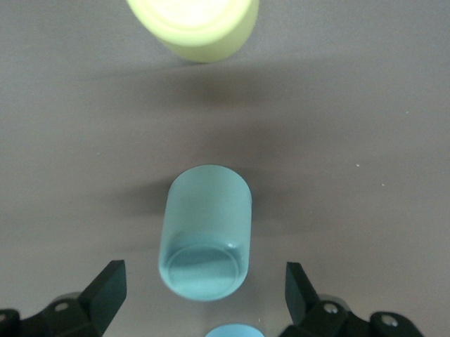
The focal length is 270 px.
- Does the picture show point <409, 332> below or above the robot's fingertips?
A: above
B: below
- B
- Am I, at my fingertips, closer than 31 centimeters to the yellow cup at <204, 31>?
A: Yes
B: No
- A
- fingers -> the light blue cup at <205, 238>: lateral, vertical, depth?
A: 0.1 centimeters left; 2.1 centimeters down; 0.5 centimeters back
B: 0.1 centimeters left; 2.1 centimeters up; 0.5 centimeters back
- B
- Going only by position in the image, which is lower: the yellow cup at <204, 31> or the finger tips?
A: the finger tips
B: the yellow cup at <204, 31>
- A
